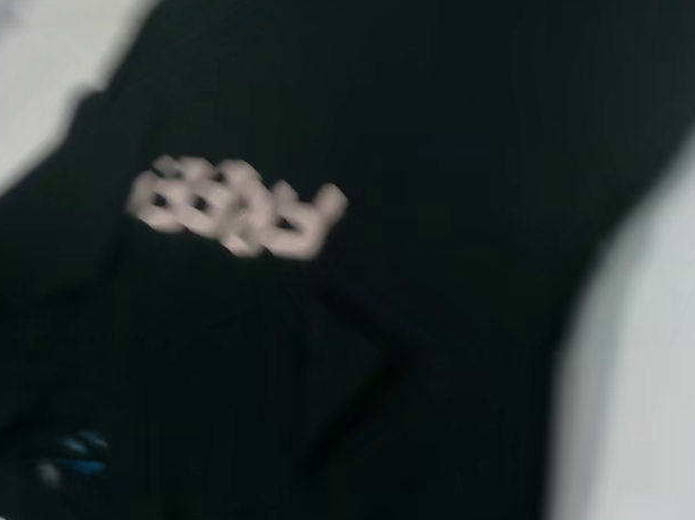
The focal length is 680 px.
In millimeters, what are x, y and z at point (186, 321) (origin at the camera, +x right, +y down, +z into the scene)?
(-90, 34, 382)

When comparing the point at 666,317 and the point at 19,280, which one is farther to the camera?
the point at 19,280

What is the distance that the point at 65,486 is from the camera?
0.358 m

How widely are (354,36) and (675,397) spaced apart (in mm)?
316

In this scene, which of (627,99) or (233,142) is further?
(233,142)

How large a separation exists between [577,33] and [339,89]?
147mm

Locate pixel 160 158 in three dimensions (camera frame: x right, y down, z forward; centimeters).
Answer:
(-13.3, -7.3, 48.9)

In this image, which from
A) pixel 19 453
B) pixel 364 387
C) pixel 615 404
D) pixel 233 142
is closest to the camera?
pixel 615 404

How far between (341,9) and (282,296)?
240 millimetres

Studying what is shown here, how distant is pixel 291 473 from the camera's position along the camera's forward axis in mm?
301

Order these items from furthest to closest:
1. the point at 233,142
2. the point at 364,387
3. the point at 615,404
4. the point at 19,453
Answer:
the point at 233,142 → the point at 19,453 → the point at 364,387 → the point at 615,404

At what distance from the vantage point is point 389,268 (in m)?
0.334

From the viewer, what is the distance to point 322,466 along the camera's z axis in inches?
11.61

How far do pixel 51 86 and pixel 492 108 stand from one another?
0.457 metres

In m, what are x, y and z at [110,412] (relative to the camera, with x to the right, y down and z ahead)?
(-0.127, 0.082, 0.372)

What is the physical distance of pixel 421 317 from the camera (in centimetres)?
31.0

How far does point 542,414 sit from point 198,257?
8.92 inches

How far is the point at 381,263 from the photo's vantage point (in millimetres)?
338

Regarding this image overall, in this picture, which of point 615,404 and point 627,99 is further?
point 627,99

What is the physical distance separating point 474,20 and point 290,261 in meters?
0.184

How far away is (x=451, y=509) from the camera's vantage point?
261mm

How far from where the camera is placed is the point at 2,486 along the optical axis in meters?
0.380

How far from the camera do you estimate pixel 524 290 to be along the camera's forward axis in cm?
29.4
